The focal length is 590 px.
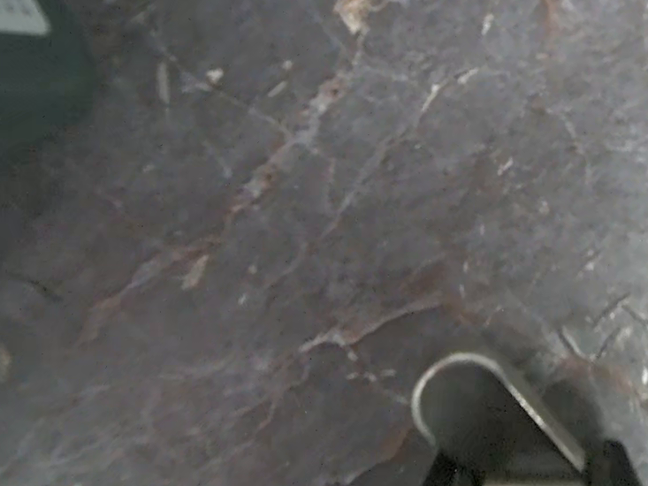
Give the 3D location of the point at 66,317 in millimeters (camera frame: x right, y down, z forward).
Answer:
(-37, 10, 114)

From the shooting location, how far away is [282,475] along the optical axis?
111 mm

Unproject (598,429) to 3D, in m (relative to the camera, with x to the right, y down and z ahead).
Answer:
(0.044, 0.029, 0.094)

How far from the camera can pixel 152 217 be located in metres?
0.106

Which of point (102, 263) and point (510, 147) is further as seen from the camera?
point (102, 263)

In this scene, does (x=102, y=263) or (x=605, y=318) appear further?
(x=102, y=263)

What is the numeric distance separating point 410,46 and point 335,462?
6.4cm

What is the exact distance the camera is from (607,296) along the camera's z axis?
0.089 metres

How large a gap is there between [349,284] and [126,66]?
4.6 centimetres

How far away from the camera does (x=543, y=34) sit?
0.082 metres

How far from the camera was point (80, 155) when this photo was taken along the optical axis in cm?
10.7

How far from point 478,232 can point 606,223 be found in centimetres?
2.1

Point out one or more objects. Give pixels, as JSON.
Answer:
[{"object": "silver wing nut", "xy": [462, 401]}]

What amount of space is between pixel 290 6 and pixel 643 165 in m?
0.059

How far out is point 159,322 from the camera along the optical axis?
11.0 centimetres

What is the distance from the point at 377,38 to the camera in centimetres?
9.0

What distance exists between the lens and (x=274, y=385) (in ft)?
0.353
